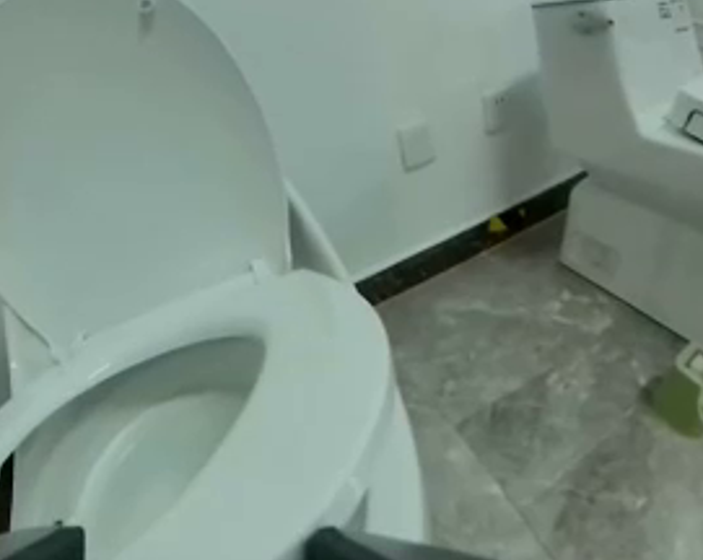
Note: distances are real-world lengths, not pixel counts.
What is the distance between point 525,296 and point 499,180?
30.2 centimetres

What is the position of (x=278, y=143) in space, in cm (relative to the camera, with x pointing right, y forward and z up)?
(-12.8, 75.3, 26.6)

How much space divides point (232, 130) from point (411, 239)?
686mm

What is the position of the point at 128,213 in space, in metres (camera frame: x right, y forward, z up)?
(-0.232, 0.374, 0.079)

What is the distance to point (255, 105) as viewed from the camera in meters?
0.366

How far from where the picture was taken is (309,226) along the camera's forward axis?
0.415 meters

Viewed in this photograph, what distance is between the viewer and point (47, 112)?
31.4 centimetres

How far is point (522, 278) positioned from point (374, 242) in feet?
1.283

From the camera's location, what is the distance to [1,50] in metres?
0.274

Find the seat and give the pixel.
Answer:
(322,392)

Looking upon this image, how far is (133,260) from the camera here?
38.8cm

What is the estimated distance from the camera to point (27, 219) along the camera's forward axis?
331 millimetres

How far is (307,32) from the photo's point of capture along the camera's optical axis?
691 mm

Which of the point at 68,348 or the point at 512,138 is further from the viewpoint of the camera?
the point at 512,138

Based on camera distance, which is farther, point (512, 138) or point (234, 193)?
point (512, 138)

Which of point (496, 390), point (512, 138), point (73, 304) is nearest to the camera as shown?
point (73, 304)

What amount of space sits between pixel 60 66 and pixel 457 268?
100.3 centimetres

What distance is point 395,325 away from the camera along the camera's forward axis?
981mm
